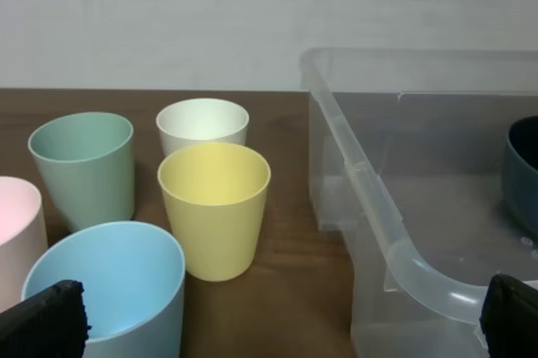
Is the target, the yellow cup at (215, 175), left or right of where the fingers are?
Left.
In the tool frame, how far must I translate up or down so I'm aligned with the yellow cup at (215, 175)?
8.8 cm down.
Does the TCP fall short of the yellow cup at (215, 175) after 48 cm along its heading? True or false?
False.
